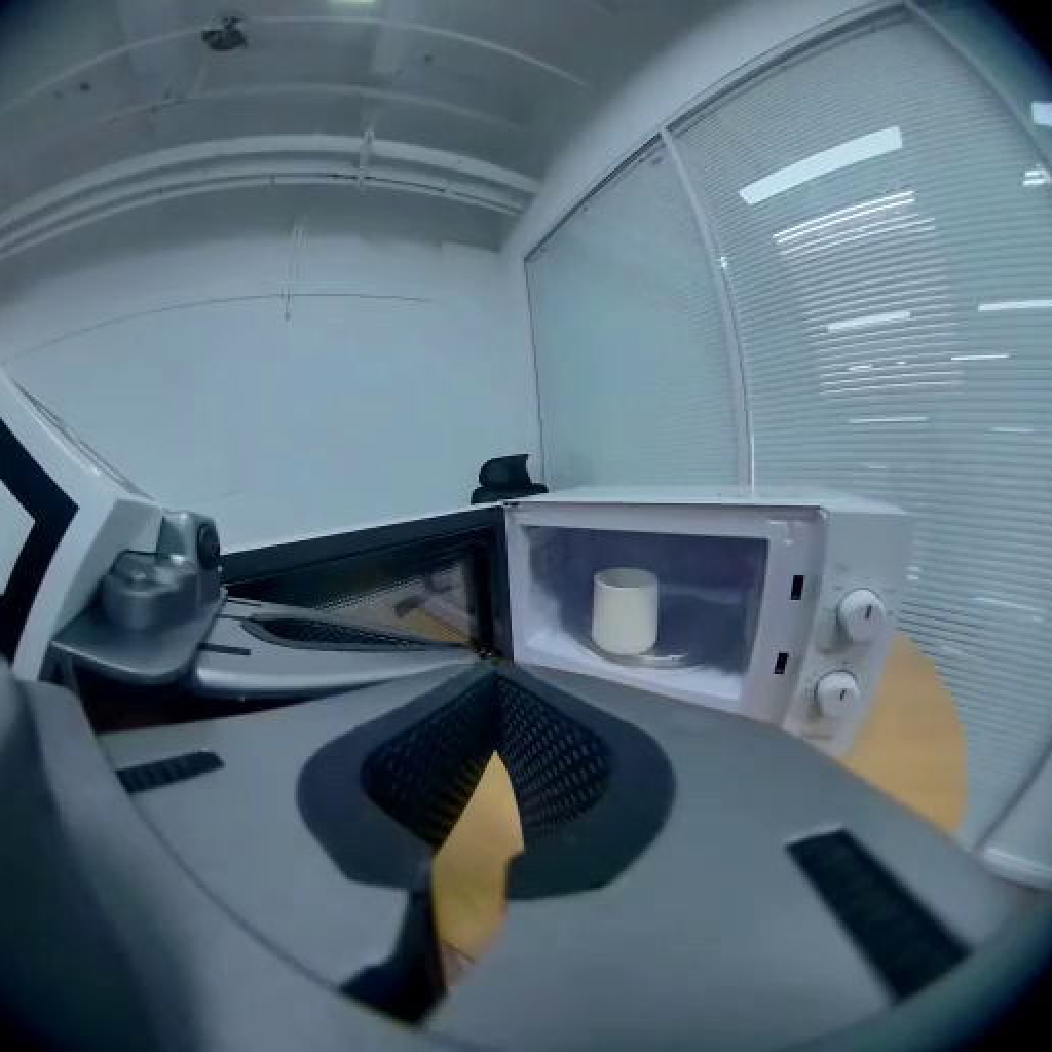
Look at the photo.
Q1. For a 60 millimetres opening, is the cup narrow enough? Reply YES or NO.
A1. NO

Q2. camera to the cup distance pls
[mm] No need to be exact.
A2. 363 millimetres

